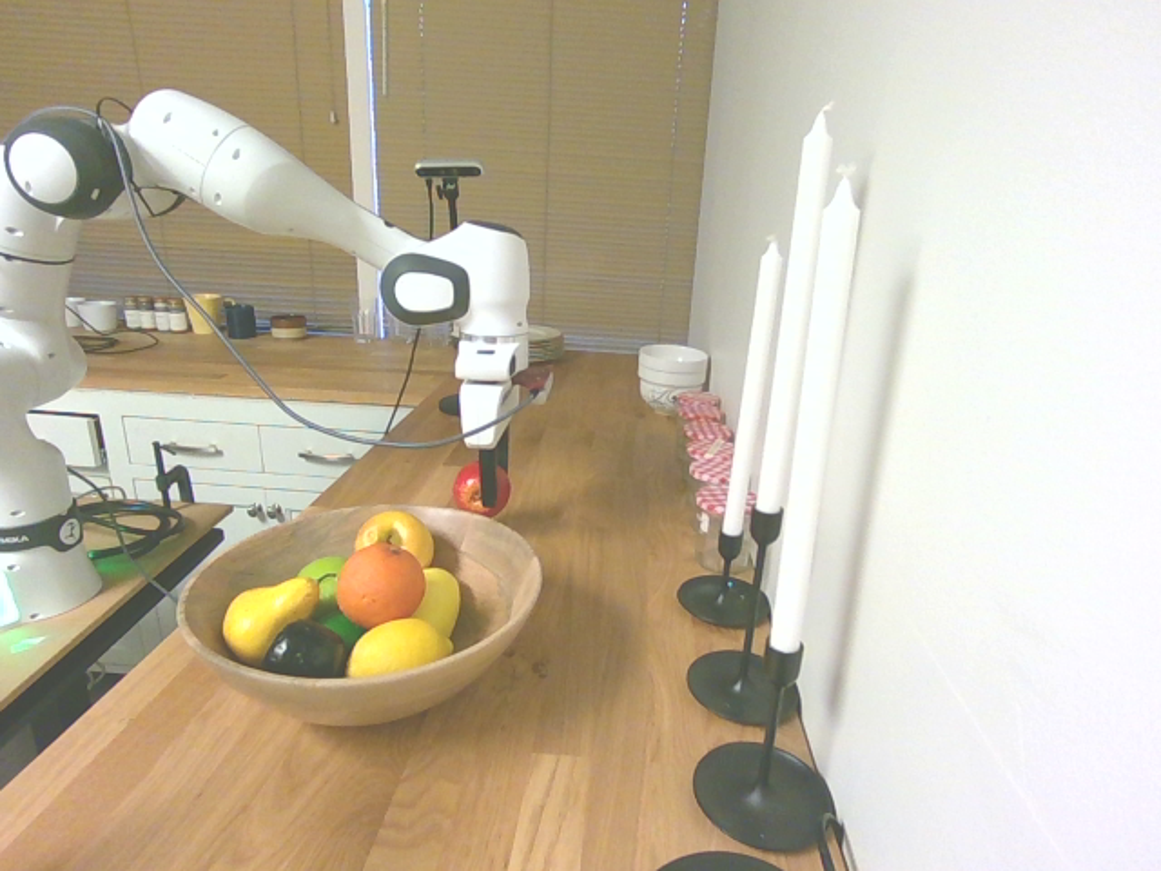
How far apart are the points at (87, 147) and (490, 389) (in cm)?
48.8
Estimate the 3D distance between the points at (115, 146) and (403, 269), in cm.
32.3
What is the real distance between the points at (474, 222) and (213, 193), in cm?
29.1
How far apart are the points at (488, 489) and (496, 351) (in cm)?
18.2
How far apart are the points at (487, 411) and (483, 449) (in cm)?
8.2
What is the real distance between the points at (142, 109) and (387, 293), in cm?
31.8
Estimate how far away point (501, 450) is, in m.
0.96
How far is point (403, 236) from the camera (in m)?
0.94
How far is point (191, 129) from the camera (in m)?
0.78
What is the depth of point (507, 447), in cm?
96.3
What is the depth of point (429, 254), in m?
0.83
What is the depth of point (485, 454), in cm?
88.9
